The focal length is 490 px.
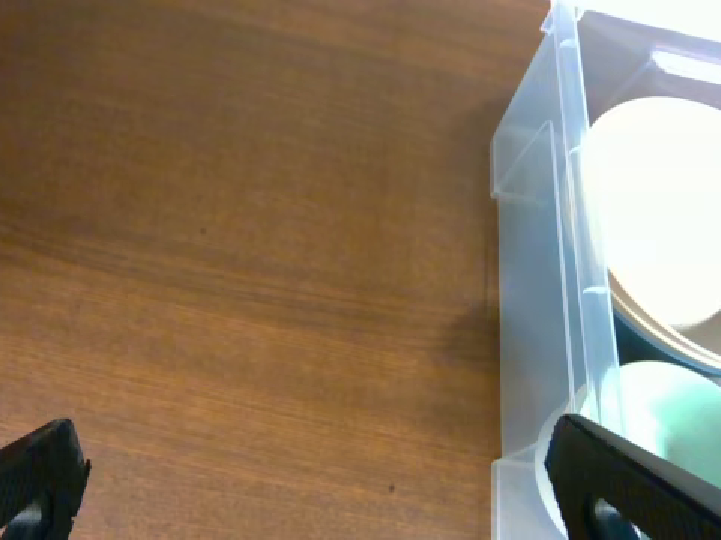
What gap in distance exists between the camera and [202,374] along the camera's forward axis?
30.3 centimetres

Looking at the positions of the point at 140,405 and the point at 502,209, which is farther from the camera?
the point at 502,209

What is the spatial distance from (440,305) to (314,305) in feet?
0.30

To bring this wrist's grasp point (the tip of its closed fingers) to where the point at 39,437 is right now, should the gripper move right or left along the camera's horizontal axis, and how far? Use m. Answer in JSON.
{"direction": "left", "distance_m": 0.046}

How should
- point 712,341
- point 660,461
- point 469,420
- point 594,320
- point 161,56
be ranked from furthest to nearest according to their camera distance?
point 161,56 → point 712,341 → point 469,420 → point 594,320 → point 660,461

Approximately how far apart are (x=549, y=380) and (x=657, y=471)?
20.5 cm

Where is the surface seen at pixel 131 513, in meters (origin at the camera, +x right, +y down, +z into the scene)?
(-0.129, 0.138, 0.263)

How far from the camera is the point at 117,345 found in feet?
0.98

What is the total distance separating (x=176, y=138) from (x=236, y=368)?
0.19 meters

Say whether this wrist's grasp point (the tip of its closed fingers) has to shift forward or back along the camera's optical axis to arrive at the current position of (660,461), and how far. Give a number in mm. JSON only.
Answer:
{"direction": "back", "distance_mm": 18}

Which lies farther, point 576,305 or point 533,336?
point 533,336

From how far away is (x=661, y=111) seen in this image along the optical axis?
1.238 feet

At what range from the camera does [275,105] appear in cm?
40.7

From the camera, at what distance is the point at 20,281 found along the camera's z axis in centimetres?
30.2

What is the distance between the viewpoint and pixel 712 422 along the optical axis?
0.30 meters

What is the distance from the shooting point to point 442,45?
48.0cm

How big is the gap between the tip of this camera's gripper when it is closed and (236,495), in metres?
0.22

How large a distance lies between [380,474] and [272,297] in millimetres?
134

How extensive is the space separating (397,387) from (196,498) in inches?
5.57

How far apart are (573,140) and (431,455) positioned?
20.4cm

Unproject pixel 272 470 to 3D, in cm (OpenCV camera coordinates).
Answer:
(-5.3, 12.1, 28.9)

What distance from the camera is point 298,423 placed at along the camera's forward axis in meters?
0.30

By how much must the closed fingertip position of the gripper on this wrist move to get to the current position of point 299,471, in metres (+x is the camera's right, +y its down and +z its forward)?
(-0.028, 0.088, 0.198)

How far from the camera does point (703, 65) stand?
366 millimetres

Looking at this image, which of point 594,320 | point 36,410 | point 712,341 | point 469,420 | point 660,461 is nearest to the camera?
point 660,461

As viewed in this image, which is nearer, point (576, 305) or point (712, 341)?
point (576, 305)

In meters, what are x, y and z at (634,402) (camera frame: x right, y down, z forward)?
(0.163, 0.080, 0.304)
